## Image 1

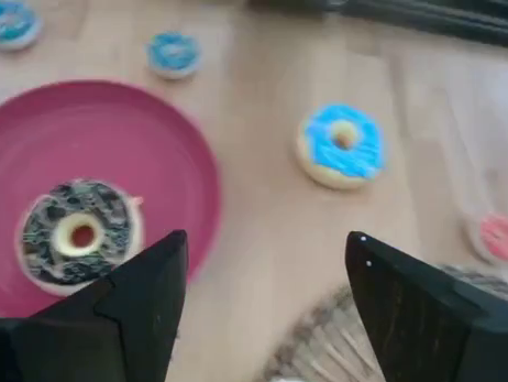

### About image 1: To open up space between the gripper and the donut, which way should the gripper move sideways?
right

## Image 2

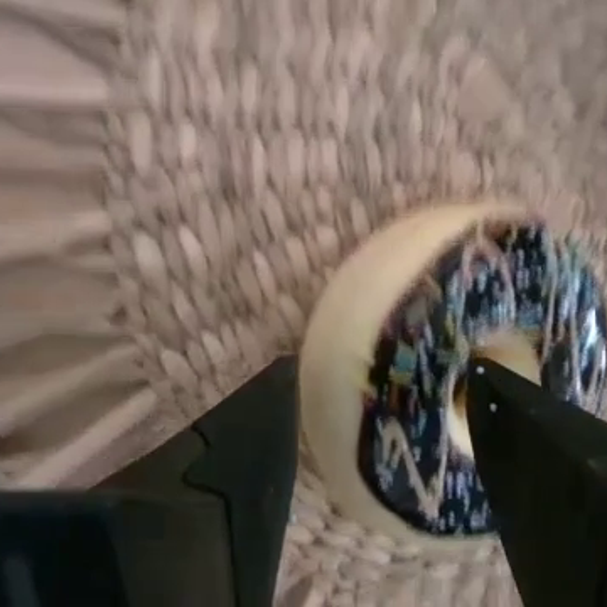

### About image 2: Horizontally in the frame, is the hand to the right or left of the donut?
left

